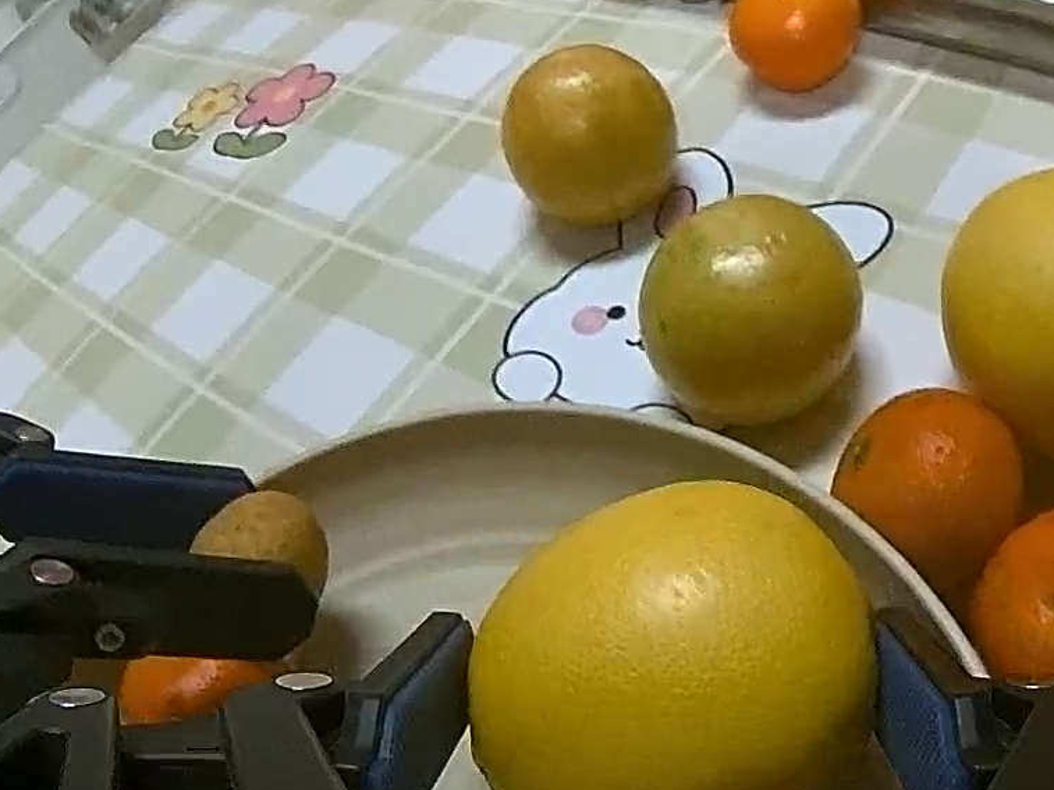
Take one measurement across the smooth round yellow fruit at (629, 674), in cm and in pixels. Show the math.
True size: about 5.2 cm
Edges: (470, 706), (869, 628)
Size in pixels = sqrt((869 - 470)^2 + (706 - 628)^2) = 407 px
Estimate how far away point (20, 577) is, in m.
0.131
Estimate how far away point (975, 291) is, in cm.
19.0
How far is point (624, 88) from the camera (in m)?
0.262
